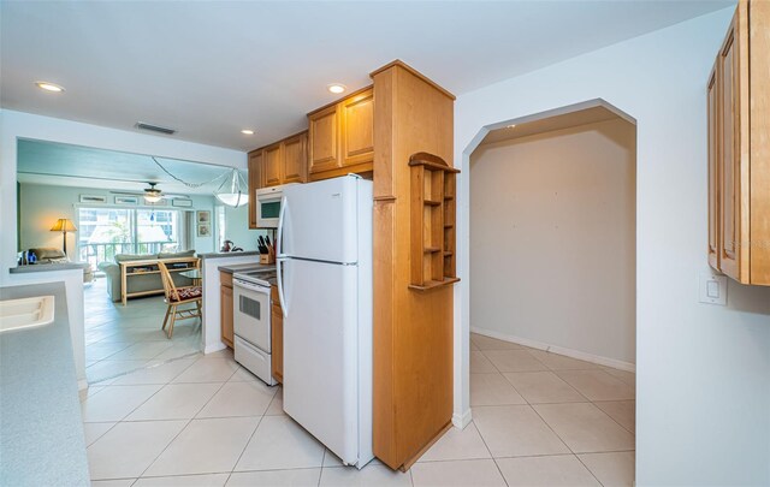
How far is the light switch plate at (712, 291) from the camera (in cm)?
131.2
